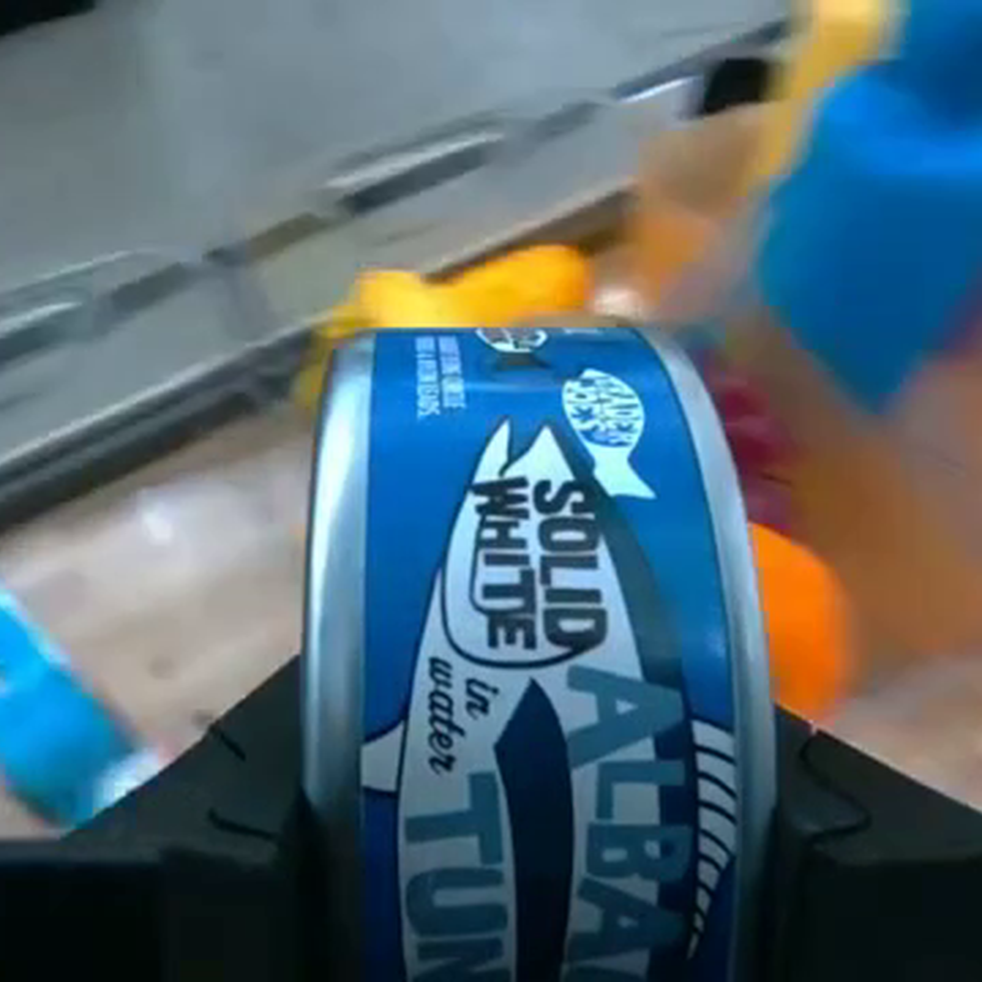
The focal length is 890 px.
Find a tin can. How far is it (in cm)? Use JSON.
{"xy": [541, 710], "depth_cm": 6.3}
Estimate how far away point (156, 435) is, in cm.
37.5
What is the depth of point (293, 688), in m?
0.08
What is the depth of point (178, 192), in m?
1.78
